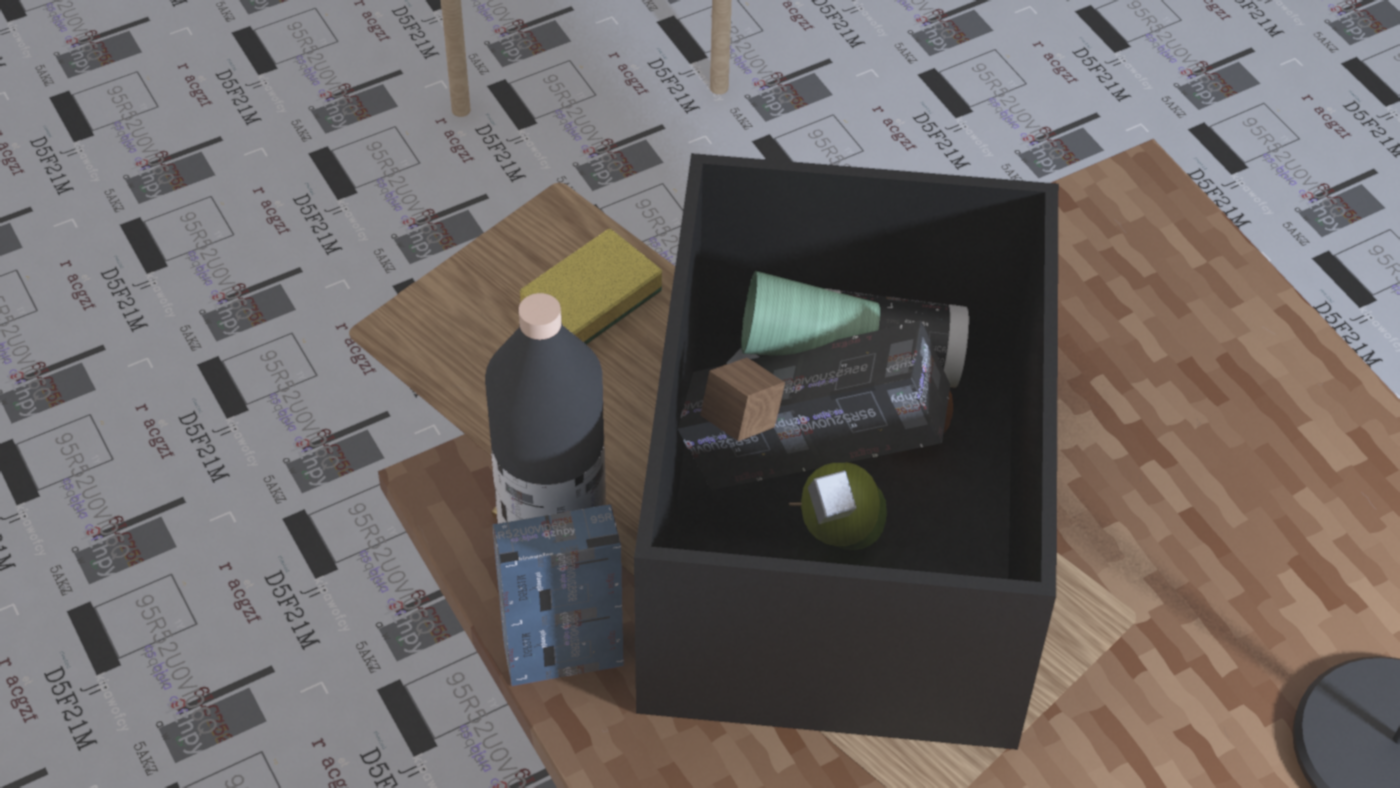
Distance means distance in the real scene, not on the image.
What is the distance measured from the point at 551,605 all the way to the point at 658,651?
0.089 m

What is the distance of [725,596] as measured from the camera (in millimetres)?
1671

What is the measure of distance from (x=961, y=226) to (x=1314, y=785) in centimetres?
52.6

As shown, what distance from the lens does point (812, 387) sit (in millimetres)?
1807

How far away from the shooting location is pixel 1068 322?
6.794ft

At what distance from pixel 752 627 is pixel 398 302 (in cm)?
54.7

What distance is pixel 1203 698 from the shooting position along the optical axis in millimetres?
1834

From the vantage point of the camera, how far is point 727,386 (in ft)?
5.825

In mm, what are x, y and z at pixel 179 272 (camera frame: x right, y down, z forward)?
(-714, -167, 3166)

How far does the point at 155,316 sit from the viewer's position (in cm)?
311.7

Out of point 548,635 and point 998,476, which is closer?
point 548,635

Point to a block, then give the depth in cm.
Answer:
(742, 399), 176.7 cm

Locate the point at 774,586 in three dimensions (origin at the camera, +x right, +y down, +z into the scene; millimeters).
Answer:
(53, 138, 1654)

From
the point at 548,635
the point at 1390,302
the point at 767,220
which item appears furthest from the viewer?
the point at 1390,302

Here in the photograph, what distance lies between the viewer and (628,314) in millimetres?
2066

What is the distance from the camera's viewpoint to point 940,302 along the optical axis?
1.987 metres

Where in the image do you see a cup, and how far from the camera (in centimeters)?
(800, 316), 183.4 centimeters

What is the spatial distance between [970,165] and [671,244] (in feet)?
1.495

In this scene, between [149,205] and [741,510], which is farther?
[149,205]
